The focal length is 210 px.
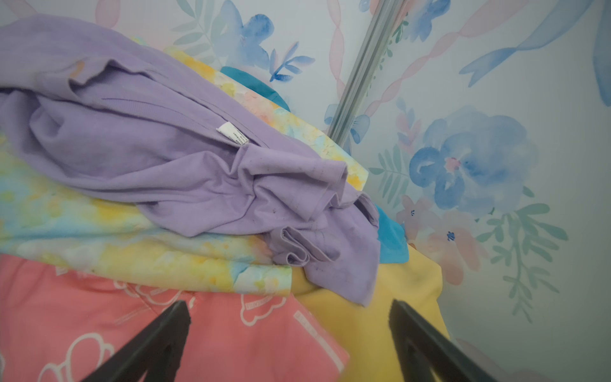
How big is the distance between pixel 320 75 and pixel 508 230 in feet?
1.356

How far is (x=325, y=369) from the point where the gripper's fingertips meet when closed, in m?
0.056

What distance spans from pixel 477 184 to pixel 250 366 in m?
0.342

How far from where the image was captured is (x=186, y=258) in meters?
0.131

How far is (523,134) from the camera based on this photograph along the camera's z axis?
0.252m

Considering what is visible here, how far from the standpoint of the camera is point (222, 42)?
0.395 meters

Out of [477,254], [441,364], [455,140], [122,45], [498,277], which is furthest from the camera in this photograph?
[455,140]

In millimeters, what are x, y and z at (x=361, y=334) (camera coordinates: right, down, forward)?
(55, 103, 164)

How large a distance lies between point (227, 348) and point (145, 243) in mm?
80

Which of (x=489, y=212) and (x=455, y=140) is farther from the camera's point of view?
(x=455, y=140)

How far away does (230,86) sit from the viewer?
12.07 inches

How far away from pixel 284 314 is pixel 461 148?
1.094ft

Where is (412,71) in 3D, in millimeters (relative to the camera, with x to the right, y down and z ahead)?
(226, -204, 390)

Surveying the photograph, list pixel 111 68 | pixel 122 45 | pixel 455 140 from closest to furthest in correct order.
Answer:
pixel 111 68
pixel 122 45
pixel 455 140

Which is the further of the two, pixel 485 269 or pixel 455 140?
pixel 455 140

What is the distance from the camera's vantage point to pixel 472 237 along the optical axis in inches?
11.49

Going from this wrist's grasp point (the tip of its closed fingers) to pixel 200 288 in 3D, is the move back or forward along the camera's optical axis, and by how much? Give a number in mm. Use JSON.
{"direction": "forward", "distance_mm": 37}

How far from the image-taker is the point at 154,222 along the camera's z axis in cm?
17.1

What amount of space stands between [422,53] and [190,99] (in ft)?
1.303

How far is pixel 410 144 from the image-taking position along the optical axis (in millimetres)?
384

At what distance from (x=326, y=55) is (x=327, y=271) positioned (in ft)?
1.438

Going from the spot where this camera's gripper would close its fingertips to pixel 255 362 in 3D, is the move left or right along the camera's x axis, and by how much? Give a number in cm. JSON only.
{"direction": "left", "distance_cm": 1.8}

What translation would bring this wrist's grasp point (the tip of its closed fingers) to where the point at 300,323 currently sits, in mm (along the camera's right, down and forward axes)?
(9, 30, 44)

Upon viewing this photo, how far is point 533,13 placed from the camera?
9.87 inches

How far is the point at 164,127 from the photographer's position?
0.167 metres

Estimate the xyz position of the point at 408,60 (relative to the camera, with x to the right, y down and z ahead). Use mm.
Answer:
(224, -230, 399)

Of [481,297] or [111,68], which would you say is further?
[481,297]
